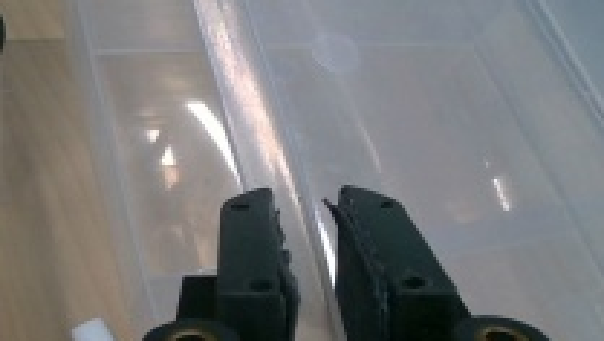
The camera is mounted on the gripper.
(1) does pixel (238, 293) sit further than 50 mm away from the lens
Answer yes or no.
Solution: yes
(2) does pixel (18, 114) sit further than 200 mm away from the lens
Answer yes or no.
Solution: yes
(3) does pixel (39, 157) sit further than 500 mm away from the lens
Answer yes or no.
Solution: no
(4) does pixel (377, 327) sit further than 60 mm away from the lens
Answer yes or no.
Solution: yes
(5) does pixel (249, 319) sit further than 100 mm away from the lens
Answer yes or no.
Solution: no
(6) does pixel (15, 223) sit further than 120 mm away from the lens
Answer yes or no.
Solution: yes
(7) Camera distance of pixel (44, 111)? Tell me briefly.
Solution: 299 mm, roughly.
